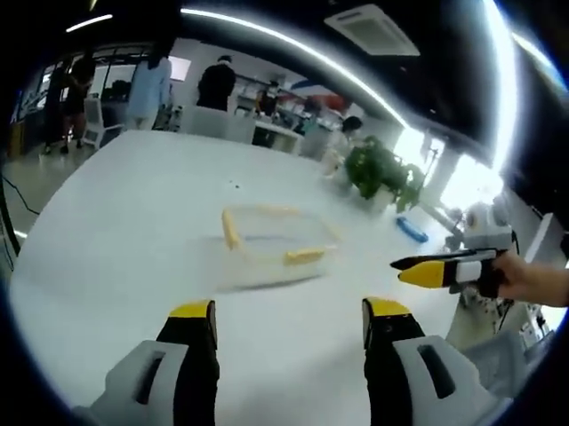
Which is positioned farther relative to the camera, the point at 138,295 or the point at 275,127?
the point at 275,127

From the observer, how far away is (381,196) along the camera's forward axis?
27.27 inches

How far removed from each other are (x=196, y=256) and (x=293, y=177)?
1.872 feet

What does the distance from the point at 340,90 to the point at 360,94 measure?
1.782 ft

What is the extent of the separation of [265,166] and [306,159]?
57.3 cm

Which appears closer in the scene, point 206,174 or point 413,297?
point 413,297

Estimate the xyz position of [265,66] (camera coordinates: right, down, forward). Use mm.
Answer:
(-620, -3687, 3635)

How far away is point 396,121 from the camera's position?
14.085ft

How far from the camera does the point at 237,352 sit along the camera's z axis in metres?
0.15

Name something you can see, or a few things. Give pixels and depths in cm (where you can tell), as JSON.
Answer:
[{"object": "white worktop", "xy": [116, 222]}, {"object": "plant", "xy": [384, 174], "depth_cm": 66.1}, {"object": "container", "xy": [271, 244]}]

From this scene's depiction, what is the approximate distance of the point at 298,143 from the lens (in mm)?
3132

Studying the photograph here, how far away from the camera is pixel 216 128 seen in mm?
901

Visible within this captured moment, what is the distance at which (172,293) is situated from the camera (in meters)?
0.18

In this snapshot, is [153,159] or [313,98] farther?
[313,98]

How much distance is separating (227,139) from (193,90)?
3.70 metres

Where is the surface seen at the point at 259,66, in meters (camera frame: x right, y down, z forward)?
(-0.772, -3.668, 3.598)

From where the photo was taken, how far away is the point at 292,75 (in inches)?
155.61

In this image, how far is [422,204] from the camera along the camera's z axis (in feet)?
12.63
